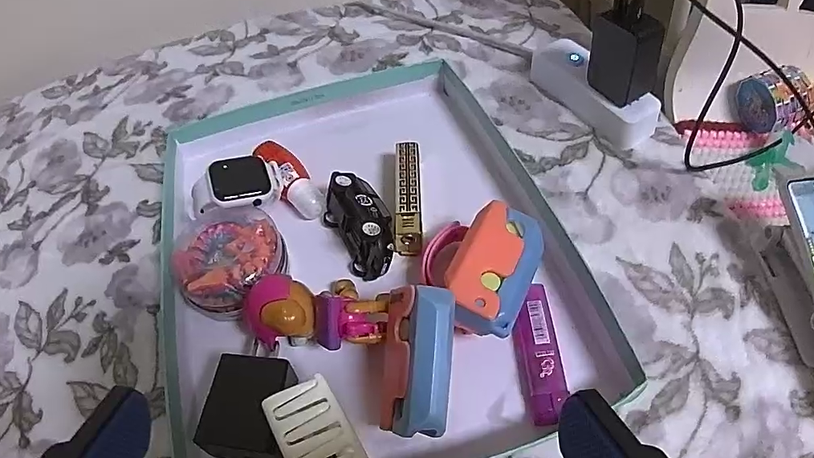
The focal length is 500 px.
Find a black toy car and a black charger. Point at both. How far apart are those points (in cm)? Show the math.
Black toy car: at (365, 225), depth ≈ 27.4 cm
Black charger: at (624, 62), depth ≈ 29.4 cm
Difference across the image ≈ 22.0 cm
Depth difference = 29.4 − 27.4 = 2.0 cm
Distance = √(difference across the image² + depth difference²) = √(22.0² + 2.0²) = 22.1 cm
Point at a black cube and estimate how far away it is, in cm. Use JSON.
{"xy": [231, 431], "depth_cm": 21.8}
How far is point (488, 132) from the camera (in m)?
0.334
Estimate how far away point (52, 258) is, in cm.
34.9
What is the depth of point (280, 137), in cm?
38.7
